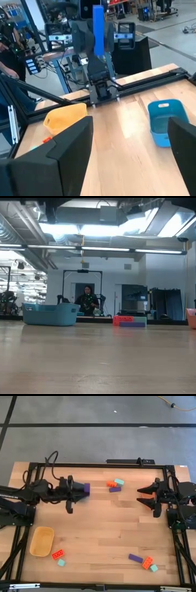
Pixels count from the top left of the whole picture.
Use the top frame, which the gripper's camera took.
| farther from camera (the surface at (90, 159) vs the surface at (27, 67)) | surface at (27, 67) |
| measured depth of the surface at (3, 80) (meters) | 0.678 |
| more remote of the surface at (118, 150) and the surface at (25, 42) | surface at (25, 42) |
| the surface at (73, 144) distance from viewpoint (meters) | 0.075 |
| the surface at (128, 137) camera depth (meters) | 0.541 |
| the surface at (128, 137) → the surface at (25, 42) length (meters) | 1.840 |
